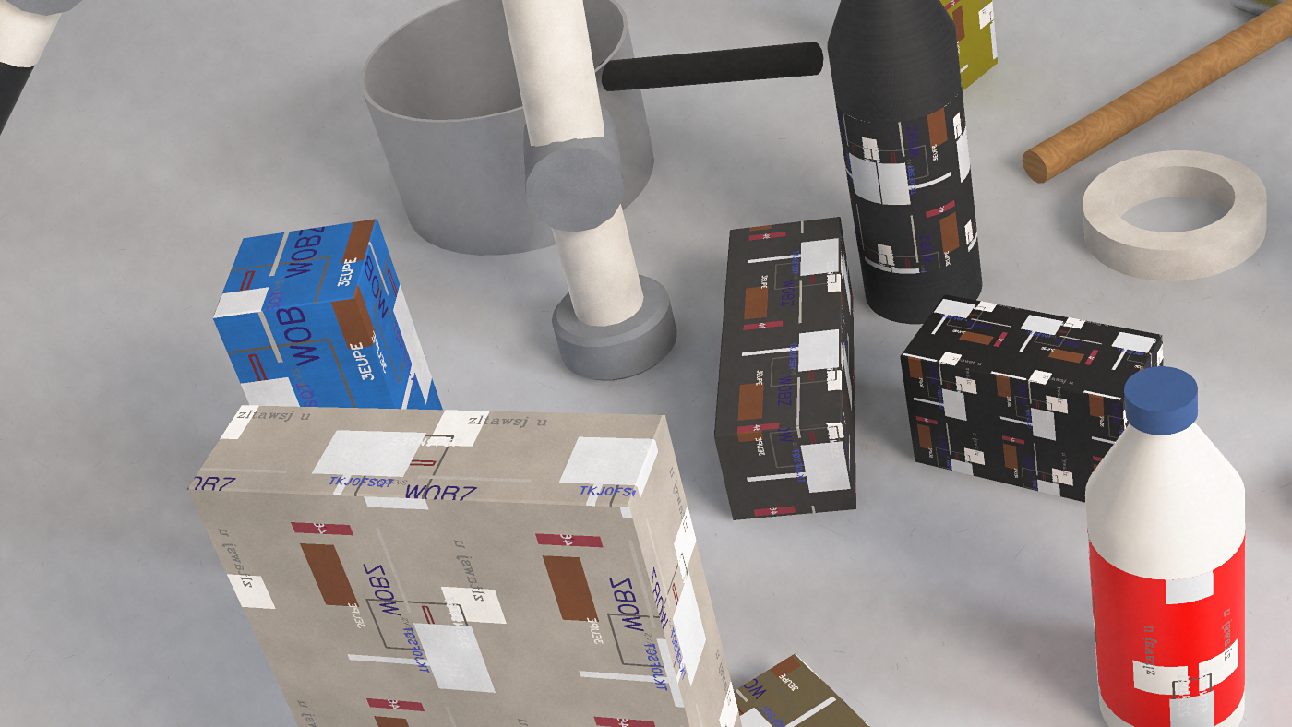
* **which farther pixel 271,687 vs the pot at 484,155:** pot at 484,155
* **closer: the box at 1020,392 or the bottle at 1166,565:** bottle
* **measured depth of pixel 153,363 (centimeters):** 130
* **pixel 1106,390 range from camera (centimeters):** 96
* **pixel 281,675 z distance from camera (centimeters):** 79
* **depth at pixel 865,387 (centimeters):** 113
